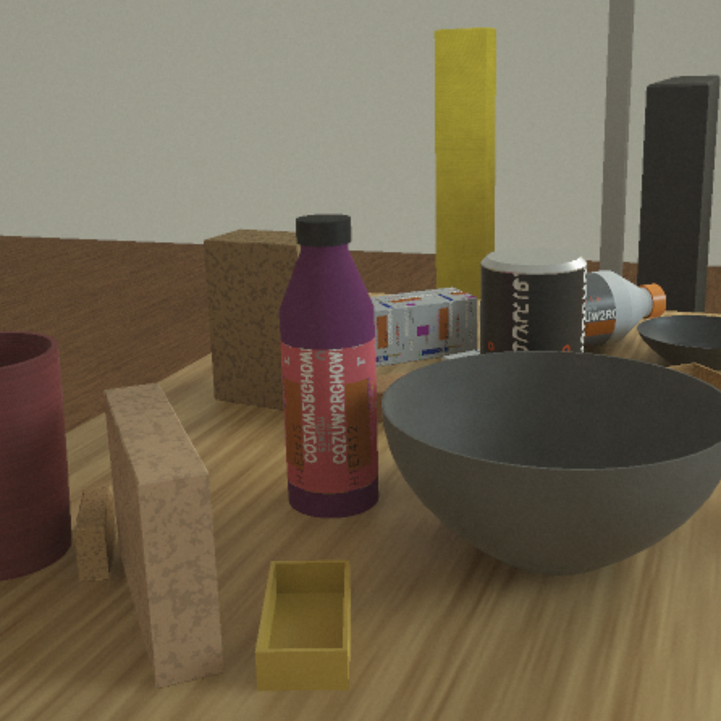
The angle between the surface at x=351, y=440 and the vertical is 0 degrees.
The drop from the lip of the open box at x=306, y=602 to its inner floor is 0.6 in.
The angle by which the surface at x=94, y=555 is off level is 90 degrees.
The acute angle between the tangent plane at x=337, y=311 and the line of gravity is 22 degrees.
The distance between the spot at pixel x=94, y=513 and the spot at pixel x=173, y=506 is 5.0 in.
